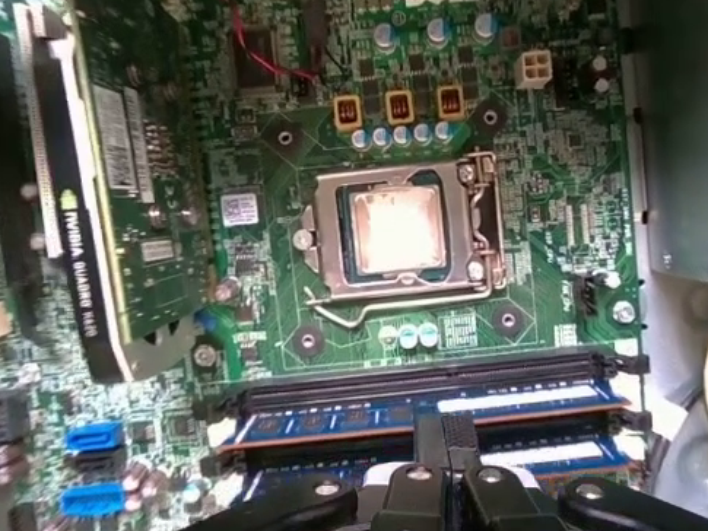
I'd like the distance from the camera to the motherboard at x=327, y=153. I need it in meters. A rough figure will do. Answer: Around 0.21 m.
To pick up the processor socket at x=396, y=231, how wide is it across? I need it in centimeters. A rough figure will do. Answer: Maybe 5 cm.
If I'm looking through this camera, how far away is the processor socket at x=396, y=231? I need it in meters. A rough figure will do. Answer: I'd estimate 0.21 m.
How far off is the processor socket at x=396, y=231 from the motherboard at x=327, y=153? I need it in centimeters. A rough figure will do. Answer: Somewhere around 4 cm.
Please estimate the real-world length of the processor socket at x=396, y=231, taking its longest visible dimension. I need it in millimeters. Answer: Somewhere around 75 mm.
